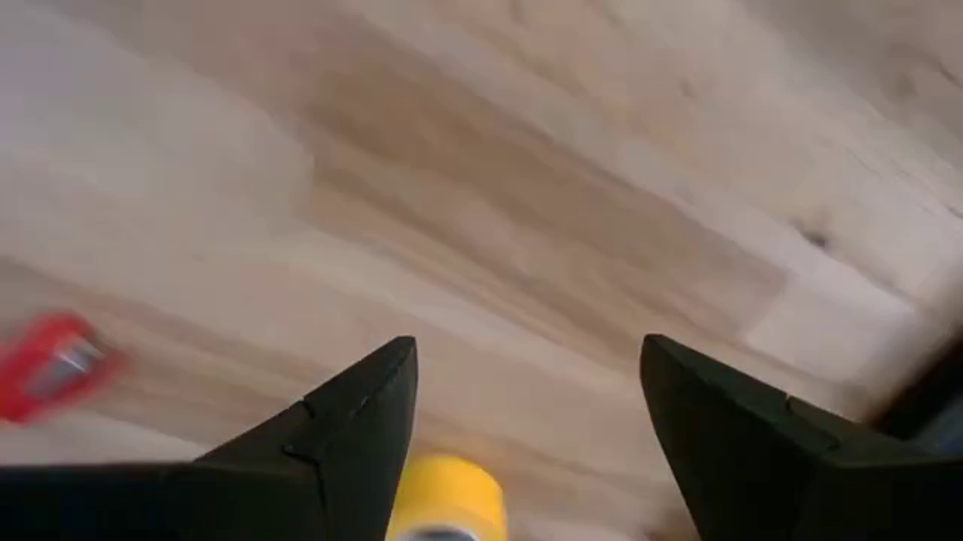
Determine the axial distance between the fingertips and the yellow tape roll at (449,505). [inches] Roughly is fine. Roughly 2 in.
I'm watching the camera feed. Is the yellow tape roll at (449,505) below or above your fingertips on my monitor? Below.
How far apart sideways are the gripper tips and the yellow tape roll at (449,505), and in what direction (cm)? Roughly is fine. Left 3 cm.
